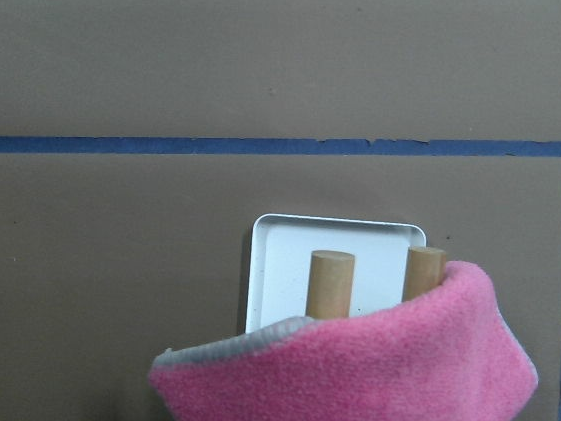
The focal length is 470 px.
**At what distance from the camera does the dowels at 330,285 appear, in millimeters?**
It's roughly 152 mm from the lens.

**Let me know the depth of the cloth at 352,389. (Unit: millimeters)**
Looks like 154 mm.

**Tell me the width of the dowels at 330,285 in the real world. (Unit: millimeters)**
The dowels at 330,285: about 15 mm.

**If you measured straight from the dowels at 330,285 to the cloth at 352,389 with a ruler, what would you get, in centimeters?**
3.5 cm

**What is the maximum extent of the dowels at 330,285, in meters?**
Estimated 0.023 m.

